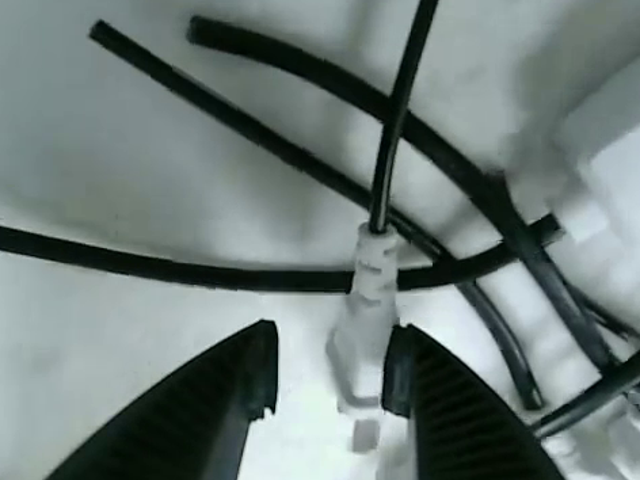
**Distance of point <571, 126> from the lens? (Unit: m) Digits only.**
0.118

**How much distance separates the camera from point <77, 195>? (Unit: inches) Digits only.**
5.0

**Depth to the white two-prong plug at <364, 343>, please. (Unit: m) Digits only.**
0.122

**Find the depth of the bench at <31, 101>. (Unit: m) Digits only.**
0.119

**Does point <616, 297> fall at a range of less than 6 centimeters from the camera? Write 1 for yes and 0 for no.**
0

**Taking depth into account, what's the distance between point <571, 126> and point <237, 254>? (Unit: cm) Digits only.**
7.1

